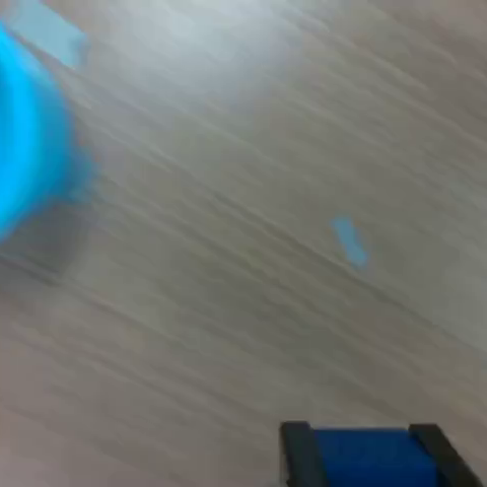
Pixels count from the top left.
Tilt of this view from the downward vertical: 9 deg
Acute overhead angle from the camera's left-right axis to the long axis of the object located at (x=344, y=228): 64 deg
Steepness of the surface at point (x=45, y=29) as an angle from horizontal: 1 deg
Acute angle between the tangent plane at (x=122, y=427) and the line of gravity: 90 deg
